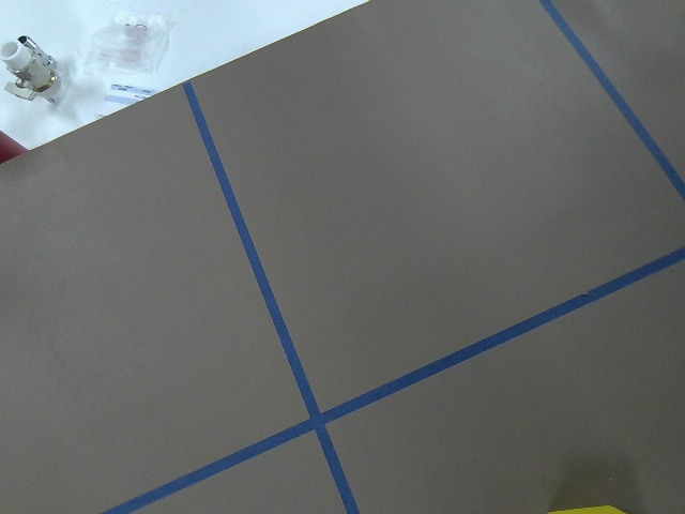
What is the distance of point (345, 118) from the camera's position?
53.4cm

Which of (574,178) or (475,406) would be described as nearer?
(475,406)

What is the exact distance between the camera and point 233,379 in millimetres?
469

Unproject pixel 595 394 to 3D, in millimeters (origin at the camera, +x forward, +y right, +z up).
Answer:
(430, 219, -117)

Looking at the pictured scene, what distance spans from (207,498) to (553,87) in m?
0.53

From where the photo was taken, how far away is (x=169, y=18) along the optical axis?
72.7 centimetres

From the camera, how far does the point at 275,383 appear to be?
464mm

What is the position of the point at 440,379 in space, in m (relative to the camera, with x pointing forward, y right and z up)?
(0.448, 0.088, -0.109)

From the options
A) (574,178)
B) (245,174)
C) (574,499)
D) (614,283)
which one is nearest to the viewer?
(574,499)

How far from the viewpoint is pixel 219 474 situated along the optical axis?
1.465 feet

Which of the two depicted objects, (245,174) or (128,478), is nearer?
(128,478)

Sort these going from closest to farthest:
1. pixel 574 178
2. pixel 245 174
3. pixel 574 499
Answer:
pixel 574 499 < pixel 574 178 < pixel 245 174

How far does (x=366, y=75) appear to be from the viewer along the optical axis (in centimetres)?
54.6

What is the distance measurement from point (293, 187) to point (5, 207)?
0.33 meters

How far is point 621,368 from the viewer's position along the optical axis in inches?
17.06

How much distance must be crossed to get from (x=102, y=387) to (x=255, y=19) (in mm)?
526

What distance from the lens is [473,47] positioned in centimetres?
54.1

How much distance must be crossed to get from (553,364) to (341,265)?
0.21 metres

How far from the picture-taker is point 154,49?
0.72 metres

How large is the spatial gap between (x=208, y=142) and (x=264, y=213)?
0.11m

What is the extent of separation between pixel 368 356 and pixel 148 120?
0.36 m

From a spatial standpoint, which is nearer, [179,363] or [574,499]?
[574,499]

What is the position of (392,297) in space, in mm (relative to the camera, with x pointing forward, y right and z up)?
(474, 47, -36)
